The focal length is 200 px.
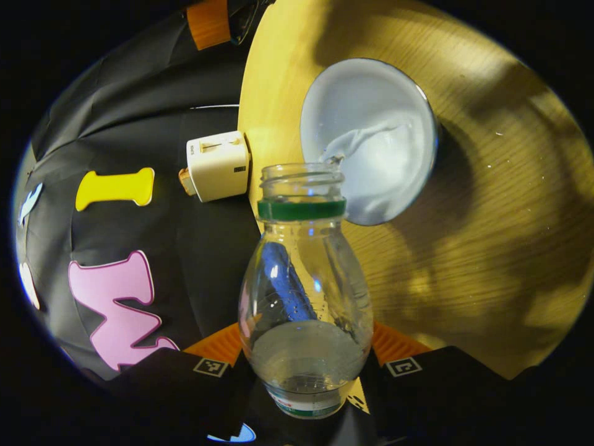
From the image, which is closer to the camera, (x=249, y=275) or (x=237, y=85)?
(x=249, y=275)

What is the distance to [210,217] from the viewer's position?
51.3 cm

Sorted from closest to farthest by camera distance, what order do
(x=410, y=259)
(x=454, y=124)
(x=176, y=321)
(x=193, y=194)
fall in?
(x=454, y=124)
(x=410, y=259)
(x=176, y=321)
(x=193, y=194)

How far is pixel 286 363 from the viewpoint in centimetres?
6.6

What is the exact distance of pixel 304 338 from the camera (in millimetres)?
69

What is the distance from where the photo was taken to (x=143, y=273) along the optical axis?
1.179 ft

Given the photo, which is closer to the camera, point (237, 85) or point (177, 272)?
point (177, 272)

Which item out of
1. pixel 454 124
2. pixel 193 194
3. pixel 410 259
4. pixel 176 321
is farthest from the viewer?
pixel 193 194

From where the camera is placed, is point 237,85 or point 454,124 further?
point 237,85

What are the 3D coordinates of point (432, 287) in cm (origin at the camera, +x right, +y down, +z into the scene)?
(9.2, 5.0, 10.5)

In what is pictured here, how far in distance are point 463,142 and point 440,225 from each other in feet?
0.184

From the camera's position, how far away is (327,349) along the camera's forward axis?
0.220 feet

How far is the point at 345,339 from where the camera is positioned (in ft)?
0.227

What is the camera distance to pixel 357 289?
0.255 feet

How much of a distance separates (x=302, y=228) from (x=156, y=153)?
28.57 inches

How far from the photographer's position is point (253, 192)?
50.5cm

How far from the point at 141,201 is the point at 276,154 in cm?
45.4

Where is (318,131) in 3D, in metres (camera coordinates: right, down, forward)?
(0.010, -0.053, 0.091)

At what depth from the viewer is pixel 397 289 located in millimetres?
139

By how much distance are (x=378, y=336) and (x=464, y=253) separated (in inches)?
2.90

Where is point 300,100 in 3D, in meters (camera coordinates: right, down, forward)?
(0.001, -0.141, 0.166)

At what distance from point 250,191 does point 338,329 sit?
0.521m

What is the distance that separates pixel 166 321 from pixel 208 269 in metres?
0.189
